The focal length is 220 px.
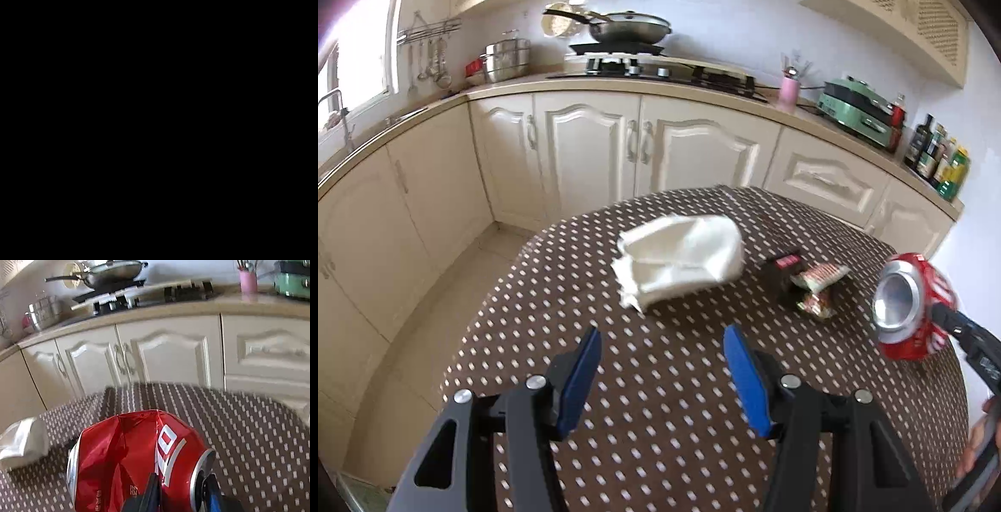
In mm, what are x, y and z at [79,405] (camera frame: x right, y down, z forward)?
(-138, 31, 376)

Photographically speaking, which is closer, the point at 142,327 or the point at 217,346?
the point at 217,346

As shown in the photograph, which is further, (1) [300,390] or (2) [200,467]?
(1) [300,390]

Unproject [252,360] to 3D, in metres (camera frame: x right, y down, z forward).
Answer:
(0.321, -0.094, 0.669)

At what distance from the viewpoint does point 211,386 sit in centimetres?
78.9

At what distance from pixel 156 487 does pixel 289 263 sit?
32.19 inches

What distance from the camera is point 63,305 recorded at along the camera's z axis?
1.574 metres

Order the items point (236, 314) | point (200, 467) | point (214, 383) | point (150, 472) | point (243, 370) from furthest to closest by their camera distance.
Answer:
point (214, 383) > point (243, 370) > point (236, 314) > point (150, 472) > point (200, 467)

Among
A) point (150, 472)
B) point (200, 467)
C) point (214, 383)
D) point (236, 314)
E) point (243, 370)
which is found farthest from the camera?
point (214, 383)

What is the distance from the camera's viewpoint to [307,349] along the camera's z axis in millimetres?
556

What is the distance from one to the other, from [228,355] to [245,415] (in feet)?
1.615

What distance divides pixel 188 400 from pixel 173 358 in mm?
510

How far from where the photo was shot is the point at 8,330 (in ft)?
5.115

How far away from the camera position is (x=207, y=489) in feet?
0.299

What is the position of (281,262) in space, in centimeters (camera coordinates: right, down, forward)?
(43.3, -48.3, 60.0)

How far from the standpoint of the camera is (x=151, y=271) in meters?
1.206

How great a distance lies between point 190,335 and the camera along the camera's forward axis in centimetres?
72.8

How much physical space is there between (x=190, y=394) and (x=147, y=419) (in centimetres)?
18.8

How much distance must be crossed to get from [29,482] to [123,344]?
2.300 feet

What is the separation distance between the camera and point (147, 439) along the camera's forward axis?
0.443ft

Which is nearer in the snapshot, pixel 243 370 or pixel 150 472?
pixel 150 472

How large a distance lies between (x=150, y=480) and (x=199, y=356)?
68.8 cm

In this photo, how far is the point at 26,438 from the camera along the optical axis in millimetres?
241
